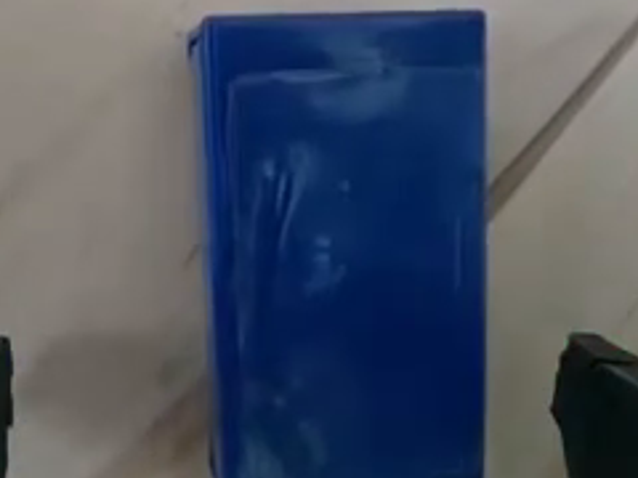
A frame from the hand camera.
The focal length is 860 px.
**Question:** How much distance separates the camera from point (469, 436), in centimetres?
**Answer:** 11.1cm

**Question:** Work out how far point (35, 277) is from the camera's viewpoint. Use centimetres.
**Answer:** 10.8cm

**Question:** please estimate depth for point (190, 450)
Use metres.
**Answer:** 0.118m

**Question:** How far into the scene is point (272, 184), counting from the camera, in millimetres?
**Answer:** 99mm

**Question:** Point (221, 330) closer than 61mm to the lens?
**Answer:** no

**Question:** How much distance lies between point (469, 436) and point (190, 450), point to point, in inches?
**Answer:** 1.5in

